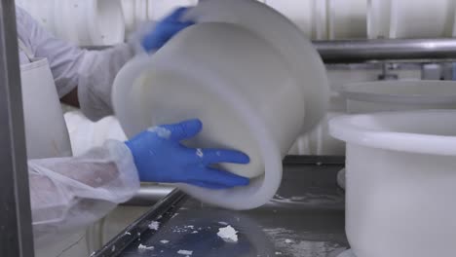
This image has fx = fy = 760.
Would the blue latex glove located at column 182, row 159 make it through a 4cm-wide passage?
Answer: Nope.
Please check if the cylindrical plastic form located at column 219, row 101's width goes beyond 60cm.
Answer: Nope.
